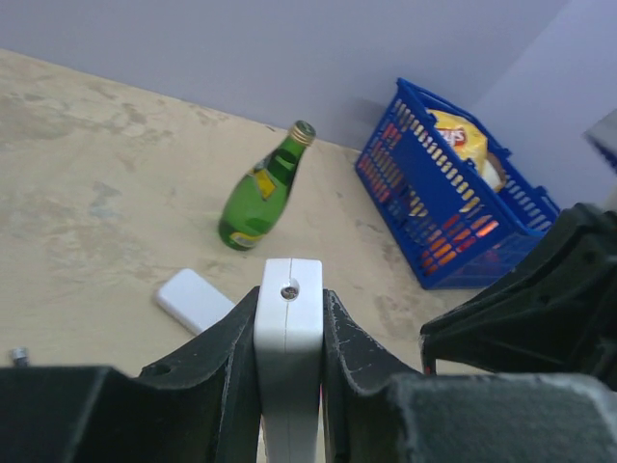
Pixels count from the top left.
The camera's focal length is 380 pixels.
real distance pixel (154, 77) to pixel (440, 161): 496 mm.
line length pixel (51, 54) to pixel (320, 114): 470 mm.
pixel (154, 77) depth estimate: 609 mm.
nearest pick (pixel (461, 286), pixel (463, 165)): Pixel (463, 165).
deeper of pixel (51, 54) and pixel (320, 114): Pixel (320, 114).
